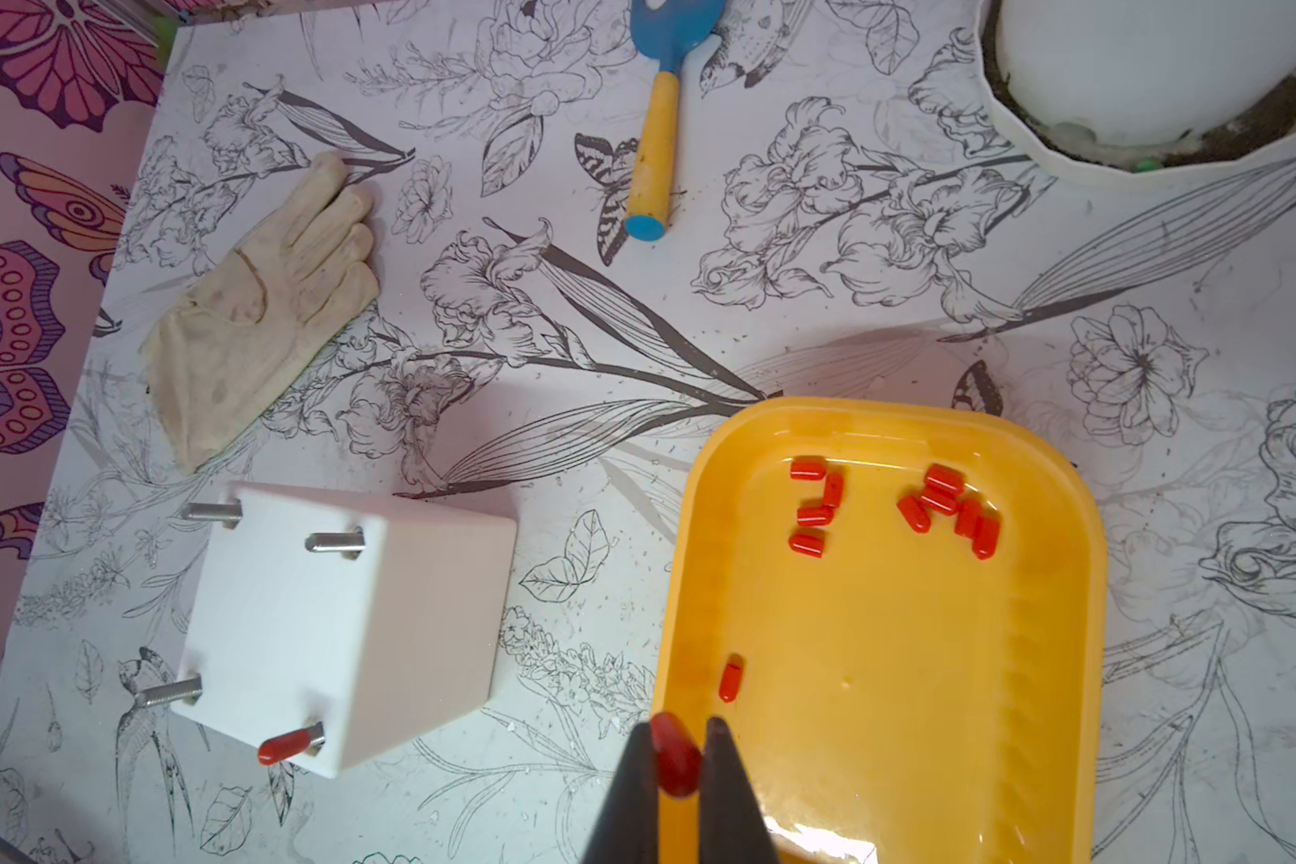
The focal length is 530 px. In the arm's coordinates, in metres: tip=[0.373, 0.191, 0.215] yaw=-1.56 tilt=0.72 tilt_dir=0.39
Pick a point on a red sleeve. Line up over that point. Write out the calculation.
Red sleeve: at (673, 767)
Going straight down, the gripper lands at: (793, 628)
Gap right in the picture: about 0.001 m
Gap up in the picture: about -0.001 m
Picture right, in the arm's axes = (cos(yaw), sin(yaw)) = (cos(-1.56), sin(-1.56)) = (0.011, -1.000)
Picture up, in the arm's axes = (-sin(yaw), cos(yaw)) = (1.000, 0.011)
Move = gap right * picture right + gap up * picture up = 0.001 * (0.011, -1.000) + (-0.001) * (1.000, 0.011) = (-0.001, -0.001) m
New position = tip + move = (0.373, 0.191) + (-0.001, -0.001) = (0.372, 0.190) m
Length of the move = sqrt((-0.001)^2 + (-0.001)^2) = 0.001 m
Lined up before the move (within 0.02 m)? 0.001 < 0.02, so yes
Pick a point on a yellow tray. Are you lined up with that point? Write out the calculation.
Yellow tray: at (917, 724)
Going straight down, the gripper lands at: (793, 628)
Gap right in the picture: about 0.059 m
Gap up in the picture: about -0.041 m
Picture right, in the arm's axes = (cos(yaw), sin(yaw)) = (cos(-1.56), sin(-1.56)) = (0.011, -1.000)
Picture up, in the arm's axes = (-sin(yaw), cos(yaw)) = (1.000, 0.011)
Move = gap right * picture right + gap up * picture up = 0.059 * (0.011, -1.000) + (-0.041) * (1.000, 0.011) = (-0.040, -0.059) m
New position = tip + move = (0.373, 0.191) + (-0.040, -0.059) = (0.333, 0.132) m
Length of the move = sqrt((-0.040)^2 + (-0.059)^2) = 0.071 m
Lined up (within 0.02 m)? 0.071 >= 0.02, so no
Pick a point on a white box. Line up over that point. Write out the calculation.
White box: at (357, 624)
Going straight down, the gripper lands at: (793, 628)
Gap right in the picture: about -0.178 m
Gap up in the picture: about 0.004 m
Picture right, in the arm's axes = (cos(yaw), sin(yaw)) = (cos(-1.56), sin(-1.56)) = (0.011, -1.000)
Picture up, in the arm's axes = (-sin(yaw), cos(yaw)) = (1.000, 0.011)
Move = gap right * picture right + gap up * picture up = -0.178 * (0.011, -1.000) + 0.004 * (1.000, 0.011) = (0.002, 0.178) m
New position = tip + move = (0.373, 0.191) + (0.002, 0.178) = (0.375, 0.369) m
Length of the move = sqrt(0.002^2 + 0.178^2) = 0.178 m
Lined up before the move (within 0.02 m)? 0.178 >= 0.02, so no
